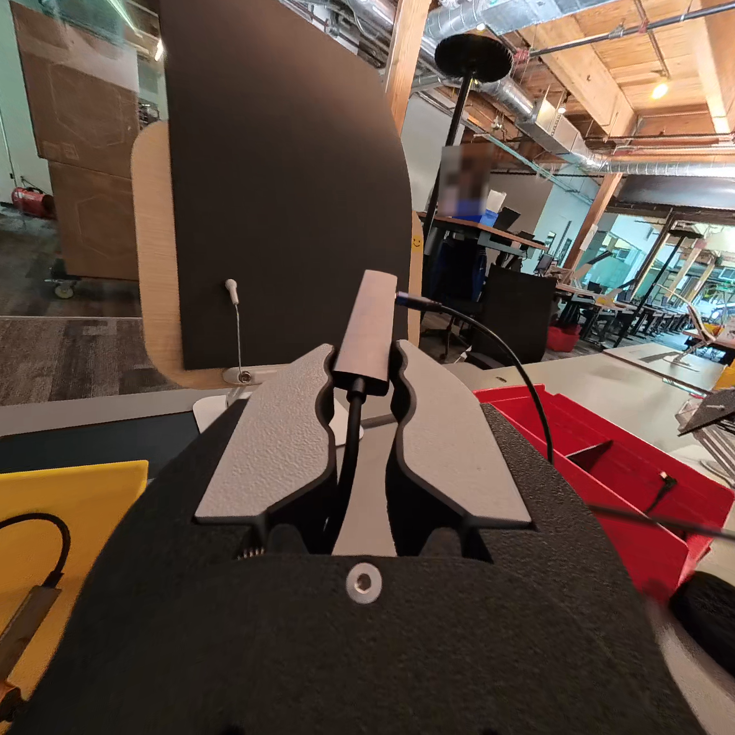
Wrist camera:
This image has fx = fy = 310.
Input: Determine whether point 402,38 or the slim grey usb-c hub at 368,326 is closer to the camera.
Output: The slim grey usb-c hub at 368,326.
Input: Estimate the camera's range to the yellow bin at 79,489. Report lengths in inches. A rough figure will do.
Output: 9in.
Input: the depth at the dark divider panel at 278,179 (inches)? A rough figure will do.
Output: 13in.
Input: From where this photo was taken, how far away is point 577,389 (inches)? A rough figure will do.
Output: 41in.
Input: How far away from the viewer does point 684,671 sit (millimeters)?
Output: 288mm.
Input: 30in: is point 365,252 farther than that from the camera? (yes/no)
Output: No.
